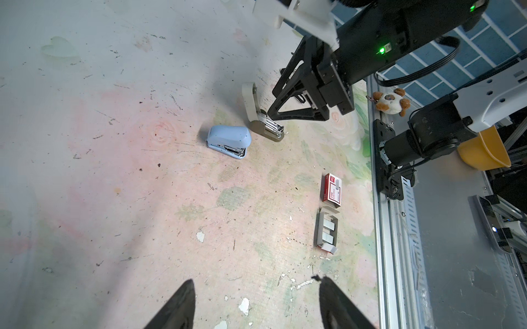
- Tell me the sideways distance I'd have to cover to line up with the red box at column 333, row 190. [cm]
- Best guess: 13.9 centimeters to the right.
- If I'm looking through this camera, how far away is the red box (cm)?
- The depth is 32.7 centimeters.
